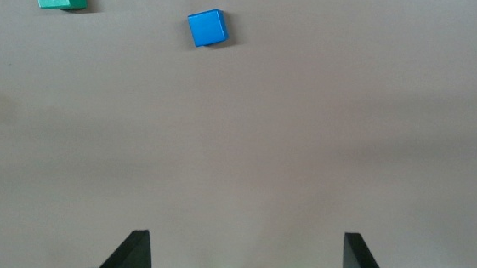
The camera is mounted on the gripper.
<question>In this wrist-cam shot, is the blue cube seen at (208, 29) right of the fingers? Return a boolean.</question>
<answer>False</answer>
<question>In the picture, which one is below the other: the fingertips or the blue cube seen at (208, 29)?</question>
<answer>The fingertips appear below the blue cube seen at (208, 29) in the picture.</answer>
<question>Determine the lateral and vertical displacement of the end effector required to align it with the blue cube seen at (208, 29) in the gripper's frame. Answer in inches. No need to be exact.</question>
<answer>To center the blue cube seen at (208, 29) on the tool axis, the gripper moves 3 inches to the left and 6 inches up.</answer>
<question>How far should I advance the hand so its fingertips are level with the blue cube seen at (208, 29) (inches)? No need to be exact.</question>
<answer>In the gripper's forward direction, the gap from the tips to the blue cube seen at (208, 29) measures 15 inches.</answer>
